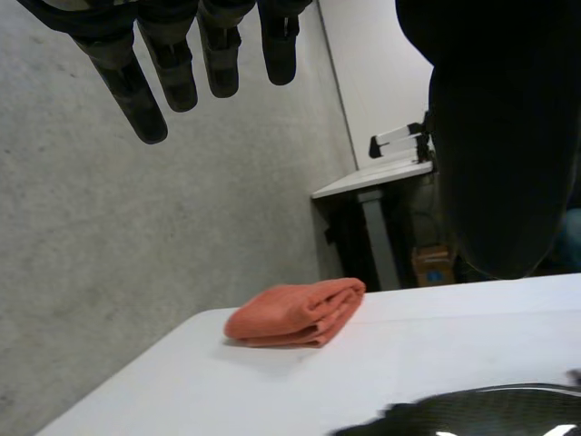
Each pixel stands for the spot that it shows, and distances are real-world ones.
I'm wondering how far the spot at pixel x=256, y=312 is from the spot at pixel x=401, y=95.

2.214m.

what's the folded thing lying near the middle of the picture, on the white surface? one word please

cloth

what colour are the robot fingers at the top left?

they're black.

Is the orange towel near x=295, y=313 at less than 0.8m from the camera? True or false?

True.

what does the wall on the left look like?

it's a plain grey wall that looks like concrete.

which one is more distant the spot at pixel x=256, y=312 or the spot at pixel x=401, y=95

The spot at pixel x=401, y=95.

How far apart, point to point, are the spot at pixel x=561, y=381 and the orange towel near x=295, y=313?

0.343m.

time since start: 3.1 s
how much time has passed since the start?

3.1 seconds have passed since the start.

